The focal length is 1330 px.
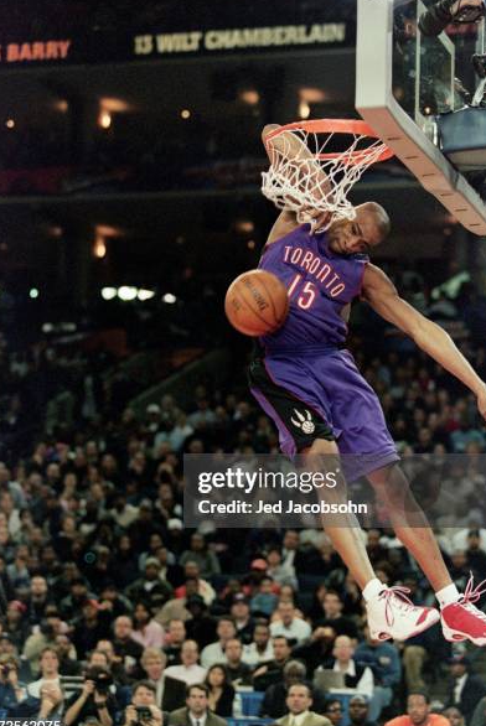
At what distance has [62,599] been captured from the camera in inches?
456

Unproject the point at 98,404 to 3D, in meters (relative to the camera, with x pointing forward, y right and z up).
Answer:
(16.33, -1.77, -0.51)

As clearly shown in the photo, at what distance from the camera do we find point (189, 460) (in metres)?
12.7

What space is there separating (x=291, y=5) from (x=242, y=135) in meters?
3.01

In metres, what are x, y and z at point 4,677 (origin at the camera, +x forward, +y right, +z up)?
(10.07, -1.81, -2.38)

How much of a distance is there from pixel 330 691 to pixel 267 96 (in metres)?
9.87

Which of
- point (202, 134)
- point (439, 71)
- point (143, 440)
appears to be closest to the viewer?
point (439, 71)

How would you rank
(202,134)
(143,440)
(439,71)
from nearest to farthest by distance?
(439,71) → (143,440) → (202,134)

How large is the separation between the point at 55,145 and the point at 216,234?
119 inches

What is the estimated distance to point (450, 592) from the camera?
5.48 metres

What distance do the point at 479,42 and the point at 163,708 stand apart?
579 centimetres

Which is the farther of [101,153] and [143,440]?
[101,153]

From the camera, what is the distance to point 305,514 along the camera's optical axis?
11.2 m

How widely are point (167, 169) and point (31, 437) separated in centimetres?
441

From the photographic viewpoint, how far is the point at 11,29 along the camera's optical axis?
15242mm

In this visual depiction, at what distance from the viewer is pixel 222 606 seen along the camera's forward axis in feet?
35.7

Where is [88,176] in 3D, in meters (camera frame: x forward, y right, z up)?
(18.37, -2.13, 2.58)

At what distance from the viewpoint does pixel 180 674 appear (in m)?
9.82

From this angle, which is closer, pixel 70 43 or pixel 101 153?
pixel 70 43

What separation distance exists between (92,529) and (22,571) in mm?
969

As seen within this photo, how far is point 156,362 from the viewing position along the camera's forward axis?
18655 millimetres

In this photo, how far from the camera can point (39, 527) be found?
1283cm

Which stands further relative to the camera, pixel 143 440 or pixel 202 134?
pixel 202 134
